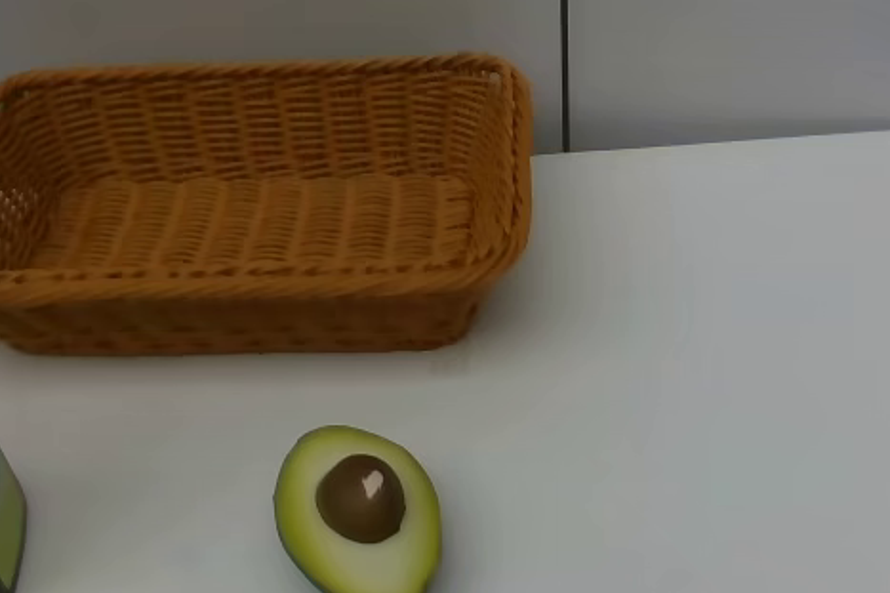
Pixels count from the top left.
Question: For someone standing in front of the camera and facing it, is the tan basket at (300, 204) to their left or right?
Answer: right

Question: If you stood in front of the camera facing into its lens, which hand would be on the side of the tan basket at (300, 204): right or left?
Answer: right

